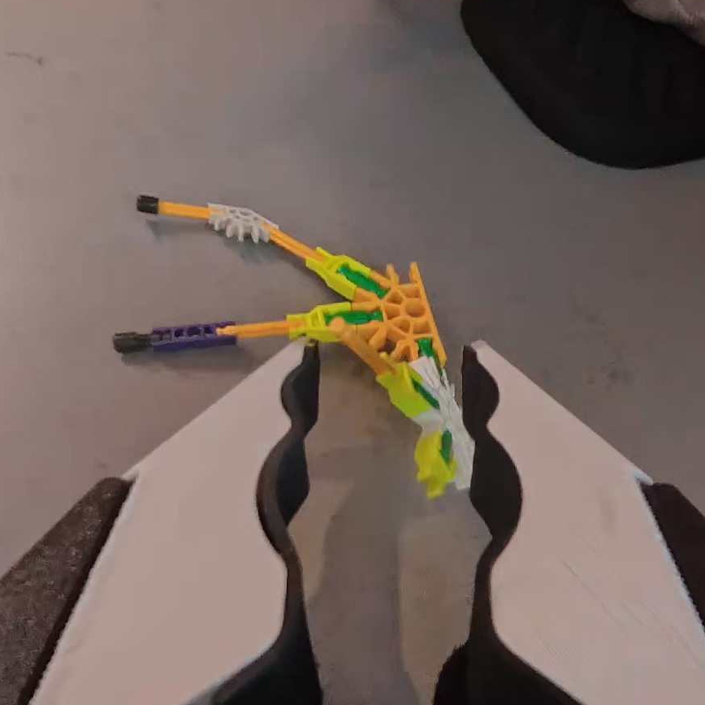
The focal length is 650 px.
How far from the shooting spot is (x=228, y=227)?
215 mm

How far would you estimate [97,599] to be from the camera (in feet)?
0.251

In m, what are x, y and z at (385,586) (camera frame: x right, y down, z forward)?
(0.009, 0.062, 0.168)

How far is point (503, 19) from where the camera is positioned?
294 millimetres

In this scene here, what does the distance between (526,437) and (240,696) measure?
0.194 feet

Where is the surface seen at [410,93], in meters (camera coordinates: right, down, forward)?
(0.025, -0.104, 0.277)

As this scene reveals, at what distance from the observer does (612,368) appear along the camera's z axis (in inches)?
8.86

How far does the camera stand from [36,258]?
198mm

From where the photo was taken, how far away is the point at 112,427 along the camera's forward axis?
0.577ft

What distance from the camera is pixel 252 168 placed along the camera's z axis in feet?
0.773

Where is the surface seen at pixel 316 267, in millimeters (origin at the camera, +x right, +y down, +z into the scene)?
(-10, -25, 208)

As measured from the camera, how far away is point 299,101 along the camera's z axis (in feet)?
0.849

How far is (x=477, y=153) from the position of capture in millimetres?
268
